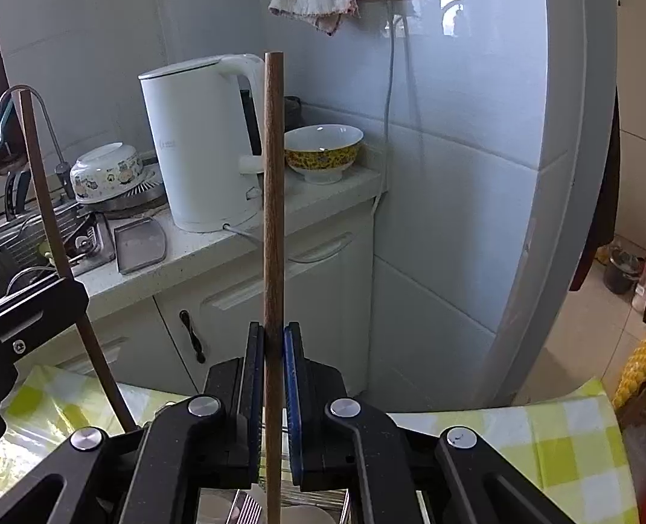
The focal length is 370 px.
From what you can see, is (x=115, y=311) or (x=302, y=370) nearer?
(x=302, y=370)

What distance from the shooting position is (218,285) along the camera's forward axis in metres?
0.593

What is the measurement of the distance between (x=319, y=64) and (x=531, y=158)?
459 millimetres

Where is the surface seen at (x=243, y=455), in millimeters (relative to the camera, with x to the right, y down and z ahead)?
(-15, 40, 68)

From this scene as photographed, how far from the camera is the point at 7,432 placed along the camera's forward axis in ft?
1.093

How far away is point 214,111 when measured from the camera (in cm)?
46.0

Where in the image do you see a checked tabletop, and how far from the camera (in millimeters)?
(540, 442), 332 millimeters

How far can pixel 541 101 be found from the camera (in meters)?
0.379

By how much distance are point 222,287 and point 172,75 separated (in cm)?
34.6

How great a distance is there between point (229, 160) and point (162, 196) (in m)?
0.194

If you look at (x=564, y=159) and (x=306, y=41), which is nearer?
(x=564, y=159)

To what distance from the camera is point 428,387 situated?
835mm

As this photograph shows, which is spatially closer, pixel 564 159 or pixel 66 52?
pixel 564 159

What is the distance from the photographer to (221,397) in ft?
0.277

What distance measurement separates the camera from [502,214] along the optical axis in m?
0.509

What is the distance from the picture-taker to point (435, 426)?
1.222 ft

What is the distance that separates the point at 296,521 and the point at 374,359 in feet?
2.470

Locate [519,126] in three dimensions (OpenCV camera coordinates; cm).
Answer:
(26.8, -17.4, 42.4)
